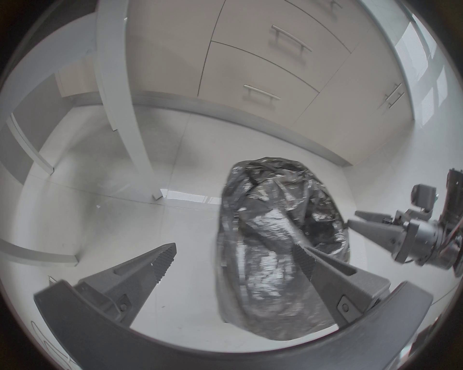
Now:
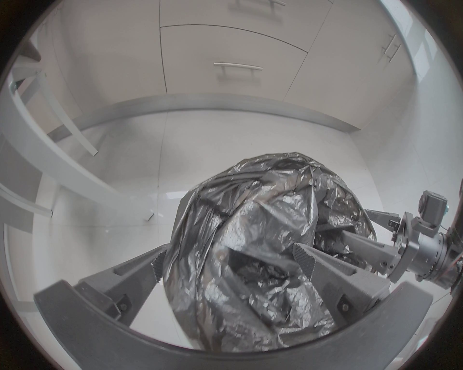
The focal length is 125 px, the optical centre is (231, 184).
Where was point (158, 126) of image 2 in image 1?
[180, 122]
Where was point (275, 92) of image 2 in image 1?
[285, 119]
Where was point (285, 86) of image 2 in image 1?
[294, 117]
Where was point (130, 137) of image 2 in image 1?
[152, 125]
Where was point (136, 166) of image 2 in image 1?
[154, 151]
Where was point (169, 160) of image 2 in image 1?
[186, 154]
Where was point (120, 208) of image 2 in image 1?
[131, 183]
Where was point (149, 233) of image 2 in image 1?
[154, 212]
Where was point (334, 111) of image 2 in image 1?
[331, 145]
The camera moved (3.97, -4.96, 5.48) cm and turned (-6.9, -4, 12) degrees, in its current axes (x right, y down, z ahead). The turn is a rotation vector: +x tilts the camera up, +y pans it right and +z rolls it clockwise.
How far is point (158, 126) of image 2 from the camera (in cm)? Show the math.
In image 1: (180, 122)
Lens distortion: too large to triangulate
Estimated depth: about 42.4 cm
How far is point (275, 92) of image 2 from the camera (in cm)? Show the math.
In image 1: (285, 119)
Lens distortion: too large to triangulate
Estimated depth: about 40.9 cm
